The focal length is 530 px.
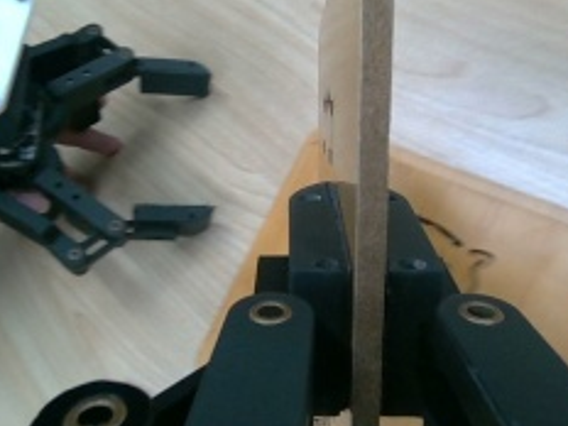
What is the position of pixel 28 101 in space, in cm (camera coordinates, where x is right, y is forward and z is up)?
(-12.6, 26.3, 5.5)

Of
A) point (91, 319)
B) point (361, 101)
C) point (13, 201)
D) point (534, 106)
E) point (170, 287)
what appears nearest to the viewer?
point (361, 101)

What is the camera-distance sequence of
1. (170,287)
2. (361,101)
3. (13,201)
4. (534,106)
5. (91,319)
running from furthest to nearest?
(91,319) → (170,287) → (13,201) → (534,106) → (361,101)

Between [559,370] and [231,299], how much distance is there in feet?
0.683

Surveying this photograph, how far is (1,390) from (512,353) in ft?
1.154

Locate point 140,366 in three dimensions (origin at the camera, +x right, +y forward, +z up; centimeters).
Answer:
(-7.5, 28.6, -8.1)

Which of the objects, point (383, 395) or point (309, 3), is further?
point (309, 3)

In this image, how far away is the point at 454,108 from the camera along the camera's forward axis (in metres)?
0.234

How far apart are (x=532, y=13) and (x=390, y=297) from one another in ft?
0.656

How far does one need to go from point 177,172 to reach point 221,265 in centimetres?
6.7

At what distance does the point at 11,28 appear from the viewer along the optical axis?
0.736ft

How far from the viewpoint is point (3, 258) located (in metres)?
0.374

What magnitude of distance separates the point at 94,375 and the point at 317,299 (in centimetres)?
25.7

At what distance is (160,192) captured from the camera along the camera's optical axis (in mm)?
312

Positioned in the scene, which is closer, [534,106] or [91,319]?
[534,106]

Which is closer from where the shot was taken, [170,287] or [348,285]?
[348,285]

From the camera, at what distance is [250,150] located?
0.286 metres

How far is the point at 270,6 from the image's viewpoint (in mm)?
309

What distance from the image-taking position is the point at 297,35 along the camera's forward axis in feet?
0.957

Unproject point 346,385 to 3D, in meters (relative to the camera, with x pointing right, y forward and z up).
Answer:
(0.010, 0.081, -0.026)

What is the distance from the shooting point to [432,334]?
76mm

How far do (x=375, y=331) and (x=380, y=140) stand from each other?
0.026 m

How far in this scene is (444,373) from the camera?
0.071 m
